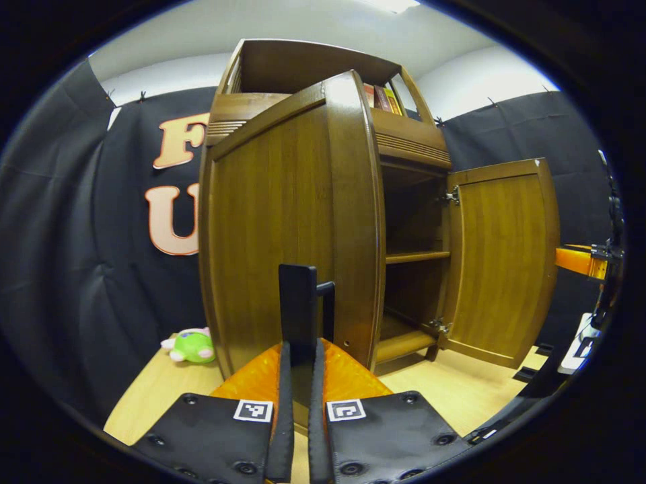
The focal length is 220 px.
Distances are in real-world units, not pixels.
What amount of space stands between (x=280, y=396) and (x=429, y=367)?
1.936ft

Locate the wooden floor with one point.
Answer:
(461, 396)

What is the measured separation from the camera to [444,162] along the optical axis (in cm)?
40.0

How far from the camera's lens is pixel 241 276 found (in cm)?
25.0

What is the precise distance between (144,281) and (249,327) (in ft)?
2.37

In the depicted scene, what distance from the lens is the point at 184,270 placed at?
2.299ft

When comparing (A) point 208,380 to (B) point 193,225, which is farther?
(B) point 193,225

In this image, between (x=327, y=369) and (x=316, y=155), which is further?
(x=316, y=155)

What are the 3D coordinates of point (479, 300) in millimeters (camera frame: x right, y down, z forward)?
(338, 137, 354)

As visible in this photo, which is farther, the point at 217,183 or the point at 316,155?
the point at 217,183

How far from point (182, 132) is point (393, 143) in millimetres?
855

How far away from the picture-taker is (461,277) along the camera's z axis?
1.338 feet

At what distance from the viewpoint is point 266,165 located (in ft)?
0.71

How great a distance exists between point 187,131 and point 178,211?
41.6 centimetres

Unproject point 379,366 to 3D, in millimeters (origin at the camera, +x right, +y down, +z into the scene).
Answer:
(169, 388, 489)

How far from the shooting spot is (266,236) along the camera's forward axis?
0.21m

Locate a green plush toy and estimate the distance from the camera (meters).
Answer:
(192, 346), 0.449 meters

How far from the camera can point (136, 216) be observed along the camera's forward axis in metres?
0.60

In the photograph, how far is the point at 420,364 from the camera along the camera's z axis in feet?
1.56
